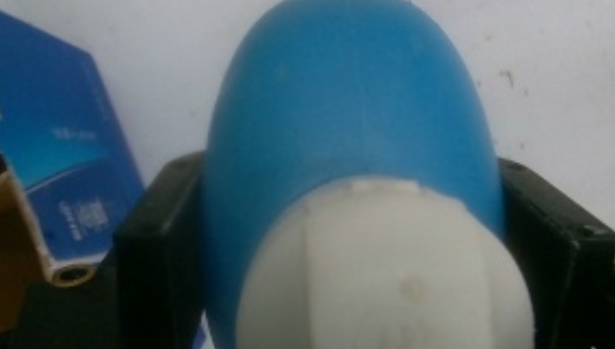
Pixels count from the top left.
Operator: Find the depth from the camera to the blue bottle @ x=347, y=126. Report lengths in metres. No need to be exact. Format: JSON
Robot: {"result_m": 0.08}
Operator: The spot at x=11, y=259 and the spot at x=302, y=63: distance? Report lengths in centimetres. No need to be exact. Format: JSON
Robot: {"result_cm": 33}
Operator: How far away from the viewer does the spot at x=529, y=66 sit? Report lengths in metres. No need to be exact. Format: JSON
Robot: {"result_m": 0.37}
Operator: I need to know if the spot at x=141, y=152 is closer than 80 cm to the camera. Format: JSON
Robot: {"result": true}
